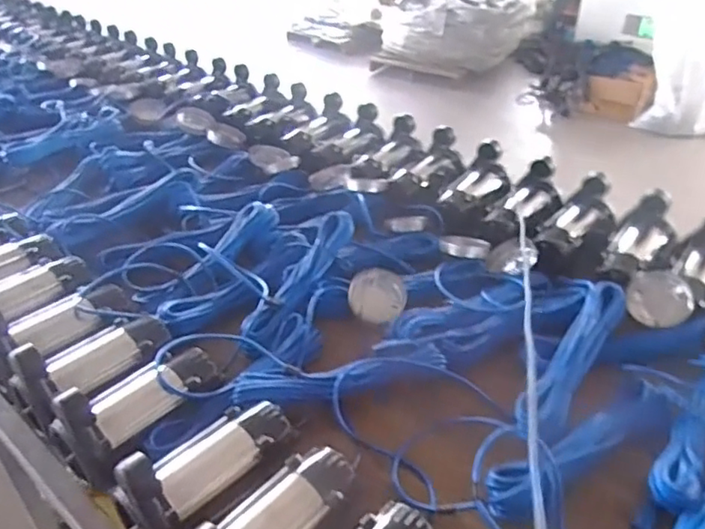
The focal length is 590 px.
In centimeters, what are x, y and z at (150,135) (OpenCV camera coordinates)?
(-55.8, -35.8, 163.4)

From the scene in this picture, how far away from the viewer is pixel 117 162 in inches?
60.03

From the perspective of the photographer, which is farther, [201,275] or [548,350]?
[201,275]

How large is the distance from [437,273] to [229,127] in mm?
816

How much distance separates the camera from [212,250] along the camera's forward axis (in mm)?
1139

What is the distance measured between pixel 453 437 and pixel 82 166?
45.59 inches

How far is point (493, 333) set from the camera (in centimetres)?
99.9

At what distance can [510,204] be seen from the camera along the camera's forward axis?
1.306m

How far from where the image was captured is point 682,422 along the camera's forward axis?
0.875m

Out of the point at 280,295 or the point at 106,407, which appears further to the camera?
the point at 280,295

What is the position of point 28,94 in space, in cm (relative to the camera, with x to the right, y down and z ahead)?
(-99.6, -52.5, 182.0)

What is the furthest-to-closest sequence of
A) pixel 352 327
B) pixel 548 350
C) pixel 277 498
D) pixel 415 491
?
1. pixel 352 327
2. pixel 548 350
3. pixel 415 491
4. pixel 277 498

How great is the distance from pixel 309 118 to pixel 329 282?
771 millimetres

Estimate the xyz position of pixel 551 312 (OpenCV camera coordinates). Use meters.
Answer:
(0.344, 0.082, 1.010)

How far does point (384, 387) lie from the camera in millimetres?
925

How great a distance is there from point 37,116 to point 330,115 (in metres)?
0.864

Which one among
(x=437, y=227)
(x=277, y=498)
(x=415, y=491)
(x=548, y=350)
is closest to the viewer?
(x=277, y=498)

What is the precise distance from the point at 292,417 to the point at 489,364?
0.341 meters

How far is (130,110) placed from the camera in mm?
1841

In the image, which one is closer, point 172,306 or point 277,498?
point 277,498

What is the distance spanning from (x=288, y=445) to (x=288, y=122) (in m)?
1.085

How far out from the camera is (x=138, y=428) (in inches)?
32.71

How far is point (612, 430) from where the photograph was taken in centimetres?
85.8
